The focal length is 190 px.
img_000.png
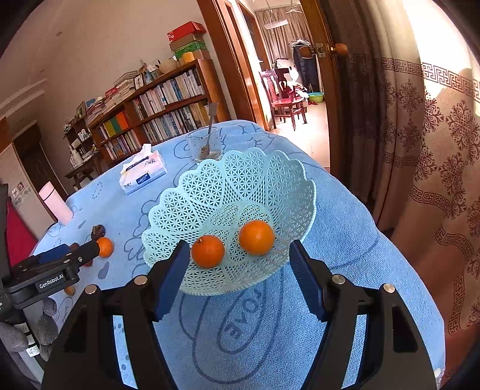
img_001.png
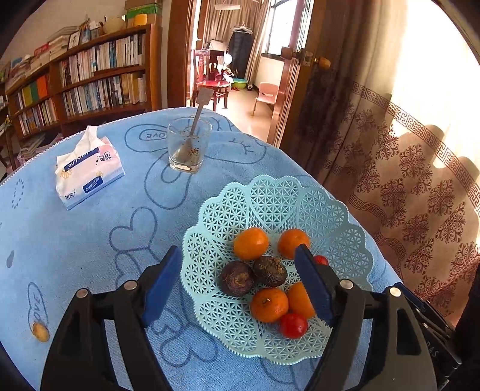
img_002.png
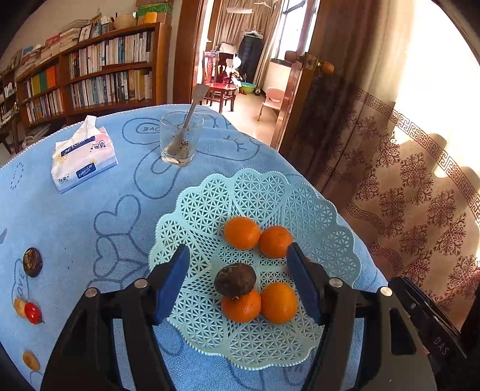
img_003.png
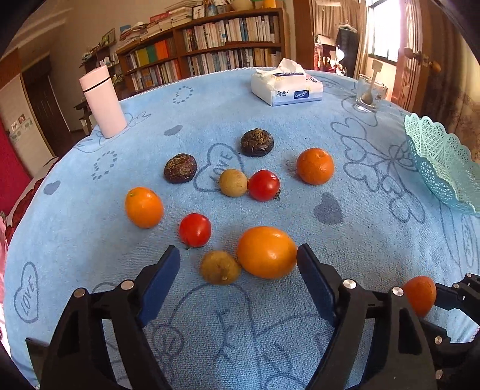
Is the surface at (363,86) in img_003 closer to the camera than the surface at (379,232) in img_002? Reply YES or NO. YES
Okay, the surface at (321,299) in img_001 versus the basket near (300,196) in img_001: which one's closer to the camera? the surface at (321,299) in img_001
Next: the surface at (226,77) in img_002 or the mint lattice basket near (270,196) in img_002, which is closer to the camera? the mint lattice basket near (270,196) in img_002
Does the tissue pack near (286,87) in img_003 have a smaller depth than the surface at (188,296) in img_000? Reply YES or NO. NO
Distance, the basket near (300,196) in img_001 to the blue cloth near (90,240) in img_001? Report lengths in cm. 30 cm
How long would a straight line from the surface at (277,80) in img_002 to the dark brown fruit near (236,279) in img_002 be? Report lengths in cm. 405 cm
